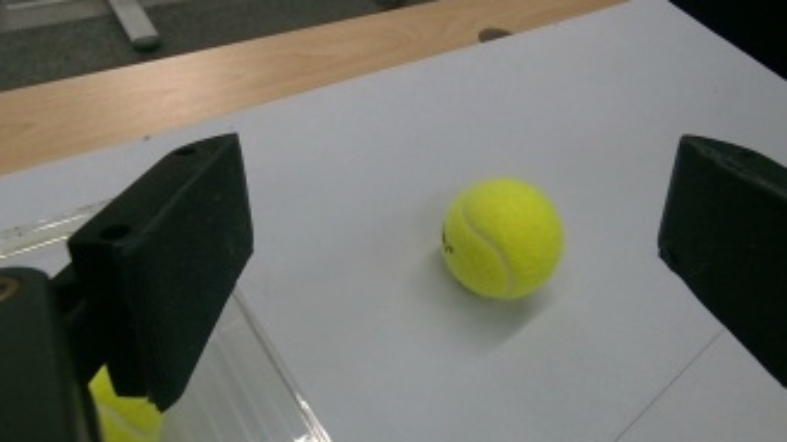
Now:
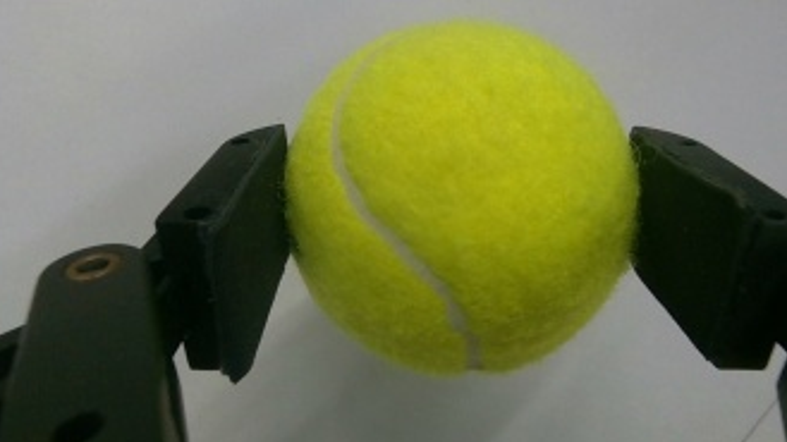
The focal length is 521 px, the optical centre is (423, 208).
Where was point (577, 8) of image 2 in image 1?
[576, 163]
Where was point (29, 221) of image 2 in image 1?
[299, 224]
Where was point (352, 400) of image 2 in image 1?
[469, 329]
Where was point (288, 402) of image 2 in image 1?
[436, 325]
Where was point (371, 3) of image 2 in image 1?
[468, 147]
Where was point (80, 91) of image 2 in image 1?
[320, 168]
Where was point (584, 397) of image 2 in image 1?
[589, 347]
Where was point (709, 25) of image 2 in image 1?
[647, 179]
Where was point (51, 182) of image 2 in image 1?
[308, 208]
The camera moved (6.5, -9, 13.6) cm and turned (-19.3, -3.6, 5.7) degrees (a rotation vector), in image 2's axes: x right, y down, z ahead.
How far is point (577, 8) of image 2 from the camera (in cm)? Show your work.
In image 1: (576, 163)
Lens distortion: small
Without the rotation = (576, 163) rotated by (19.3, 3.6, -5.7) degrees = (614, -49)
Disparity in y = -49 - 8 = -57 px
Pixels from centre = -49 - 208 = -257 px
Depth = (focal length · move down - pixels from centre · move ahead) / disparity = (521 · (-9) - (-257) · 13.6) / (-57) = (-4689 - (-3495.2)) / (-57) = -1193.8 / (-57) = 20.9 cm
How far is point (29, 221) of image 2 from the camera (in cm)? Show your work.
In image 1: (299, 224)
Lens distortion: small
Without the rotation = (299, 224) rotated by (19.3, 3.6, -5.7) degrees = (322, 56)
Disparity in x = 322 - 29 = 293 px
Pixels from centre = 322 - 423 = -101 px
Depth = (focal length · move right - pixels from centre · move ahead) / disparity = (521 · 6.5 - (-101) · 13.6) / 293 = (3386.5 - (-1373.6)) / 293 = 4760.1 / 293 = 16.2 cm
